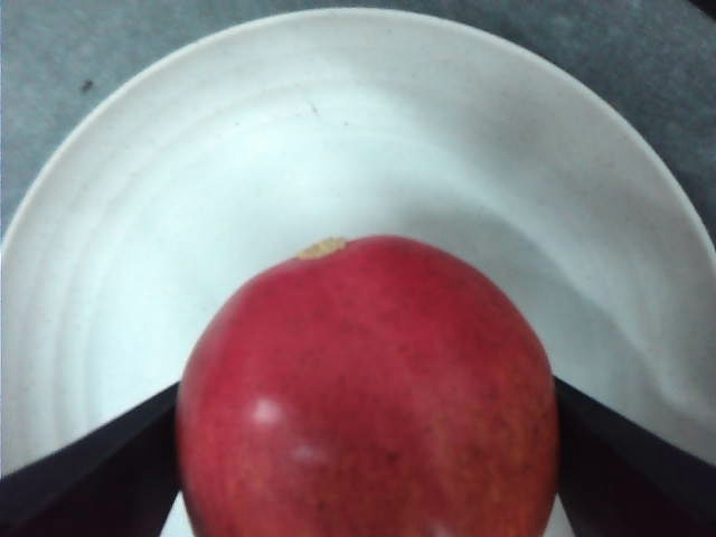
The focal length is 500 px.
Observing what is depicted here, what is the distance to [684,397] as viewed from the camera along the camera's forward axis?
0.438ft

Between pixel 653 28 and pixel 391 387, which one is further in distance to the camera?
pixel 653 28

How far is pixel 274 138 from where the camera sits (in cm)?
15.1

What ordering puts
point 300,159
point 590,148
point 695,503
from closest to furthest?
point 695,503 < point 590,148 < point 300,159

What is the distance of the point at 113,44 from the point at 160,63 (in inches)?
1.89

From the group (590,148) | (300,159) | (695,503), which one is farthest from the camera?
(300,159)

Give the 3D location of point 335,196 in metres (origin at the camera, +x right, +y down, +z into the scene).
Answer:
(-0.010, -0.021, 0.151)

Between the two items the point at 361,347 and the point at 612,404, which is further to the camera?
the point at 612,404

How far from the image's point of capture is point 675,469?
0.080m

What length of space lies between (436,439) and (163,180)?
0.378 ft

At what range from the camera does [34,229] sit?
13.9 centimetres

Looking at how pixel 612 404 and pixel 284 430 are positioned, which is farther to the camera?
pixel 612 404

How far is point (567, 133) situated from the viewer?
130 millimetres

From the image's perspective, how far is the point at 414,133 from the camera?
14.5cm

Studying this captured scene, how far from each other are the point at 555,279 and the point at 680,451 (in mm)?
62

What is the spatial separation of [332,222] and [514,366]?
0.259ft

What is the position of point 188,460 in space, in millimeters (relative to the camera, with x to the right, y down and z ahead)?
(-31, 33, 87)

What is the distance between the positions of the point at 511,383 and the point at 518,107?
7.8cm

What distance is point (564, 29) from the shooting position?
0.146 m

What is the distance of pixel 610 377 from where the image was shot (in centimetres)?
13.7

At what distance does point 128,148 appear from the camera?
14.3 centimetres

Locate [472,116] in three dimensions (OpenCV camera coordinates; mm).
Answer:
(29, -41, 138)

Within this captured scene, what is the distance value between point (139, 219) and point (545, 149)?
118 mm
